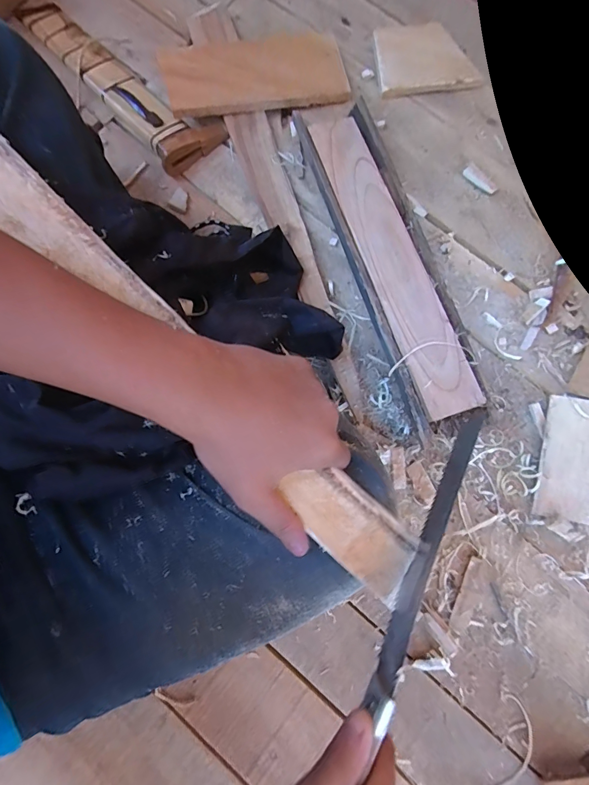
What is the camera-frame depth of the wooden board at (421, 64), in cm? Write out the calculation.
Edges: (379, 84), (479, 72)
Real span across the view ~ 13.8 cm
Span in pixels = sqrt((479 - 379)**2 + (84 - 72)**2) = 101 px
Focal length ~ 390 px
Depth = focal length * real span / span in pixels = 390 * 13.8 / 101 = 53.3 cm
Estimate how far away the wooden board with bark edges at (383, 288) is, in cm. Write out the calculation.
Edges: (328, 119), (454, 418)
Real span across the view ~ 37.0 cm
Span in pixels = sqrt((454 - 328)**2 + (418 - 119)**2) = 324 px
Depth = focal length * real span / span in pixels = 390 * 37.0 / 324 = 44.5 cm
